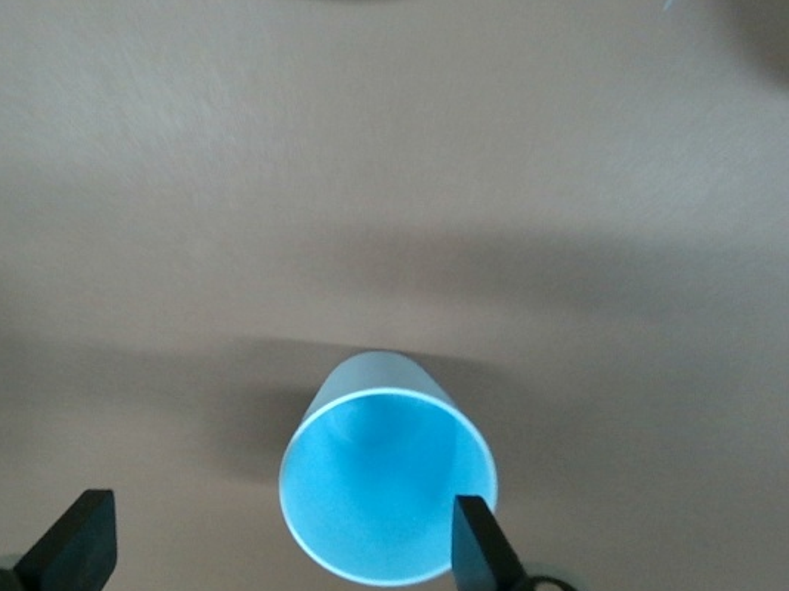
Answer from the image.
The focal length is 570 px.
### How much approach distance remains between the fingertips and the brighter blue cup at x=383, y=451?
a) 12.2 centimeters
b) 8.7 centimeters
a)

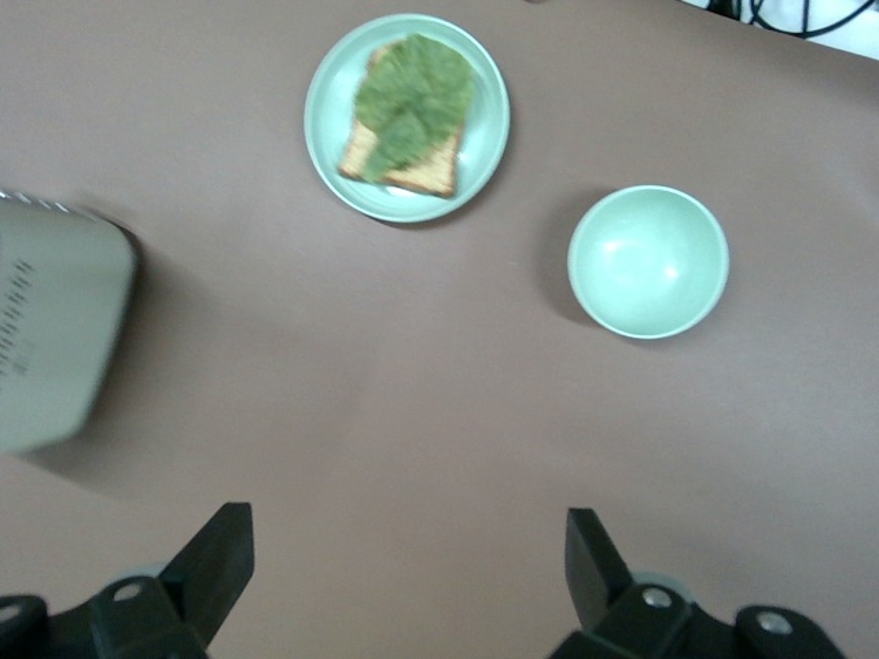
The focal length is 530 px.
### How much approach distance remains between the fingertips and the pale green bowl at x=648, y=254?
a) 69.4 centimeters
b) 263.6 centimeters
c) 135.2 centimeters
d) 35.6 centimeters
d)

